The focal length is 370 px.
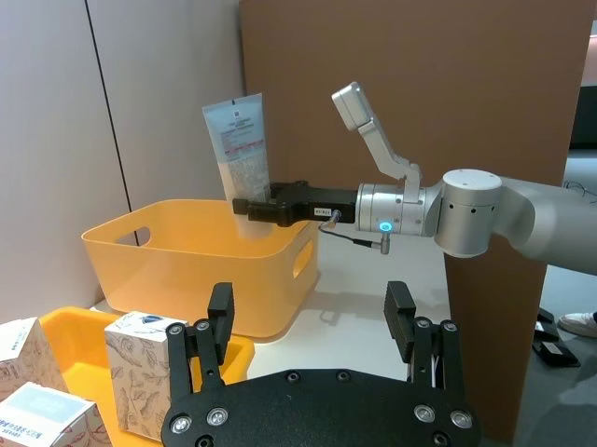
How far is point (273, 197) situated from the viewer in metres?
0.478

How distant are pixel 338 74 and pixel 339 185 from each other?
26.3 cm

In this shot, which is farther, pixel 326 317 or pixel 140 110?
pixel 140 110

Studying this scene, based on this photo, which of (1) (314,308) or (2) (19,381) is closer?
(2) (19,381)

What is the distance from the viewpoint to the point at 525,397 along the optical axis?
1214 millimetres

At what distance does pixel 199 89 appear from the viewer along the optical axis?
767 millimetres

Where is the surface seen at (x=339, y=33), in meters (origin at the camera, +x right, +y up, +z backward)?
(0.092, 0.424, -0.808)

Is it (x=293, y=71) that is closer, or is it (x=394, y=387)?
(x=394, y=387)

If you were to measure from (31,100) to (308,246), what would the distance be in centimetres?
39.6

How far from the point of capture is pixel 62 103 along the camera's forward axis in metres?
0.479

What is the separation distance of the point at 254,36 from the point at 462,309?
0.843m

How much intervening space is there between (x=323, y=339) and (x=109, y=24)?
1.793 ft

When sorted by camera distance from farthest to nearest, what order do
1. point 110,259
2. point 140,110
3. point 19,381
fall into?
point 140,110 → point 110,259 → point 19,381

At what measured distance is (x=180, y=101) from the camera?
71.4cm

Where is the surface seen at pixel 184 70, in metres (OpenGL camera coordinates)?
(-0.222, 0.304, -0.716)

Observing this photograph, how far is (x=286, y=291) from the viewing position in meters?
0.449

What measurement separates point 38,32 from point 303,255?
1.447 ft

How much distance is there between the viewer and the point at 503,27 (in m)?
0.695

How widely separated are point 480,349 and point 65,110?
101.3 centimetres

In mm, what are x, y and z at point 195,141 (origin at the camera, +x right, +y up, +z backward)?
(-215, 177, -770)

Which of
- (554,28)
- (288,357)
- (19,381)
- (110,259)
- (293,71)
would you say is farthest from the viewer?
(293,71)

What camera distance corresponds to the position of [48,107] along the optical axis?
46.2cm

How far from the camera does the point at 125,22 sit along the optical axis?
0.569m
